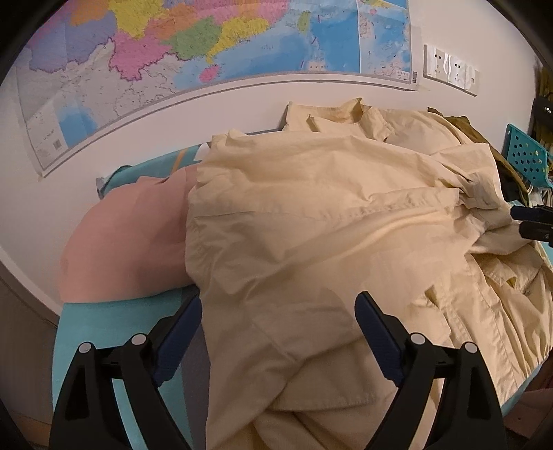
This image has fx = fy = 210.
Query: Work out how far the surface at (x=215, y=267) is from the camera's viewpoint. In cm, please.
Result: 16.2 centimetres
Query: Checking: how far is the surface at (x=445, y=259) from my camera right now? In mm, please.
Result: 143 millimetres
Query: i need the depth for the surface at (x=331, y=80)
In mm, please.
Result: 289 millimetres
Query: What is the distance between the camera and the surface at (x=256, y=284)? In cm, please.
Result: 14.5 centimetres
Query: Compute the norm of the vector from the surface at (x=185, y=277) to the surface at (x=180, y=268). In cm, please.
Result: 1.0 centimetres
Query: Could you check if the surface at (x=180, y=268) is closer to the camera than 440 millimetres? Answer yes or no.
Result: yes
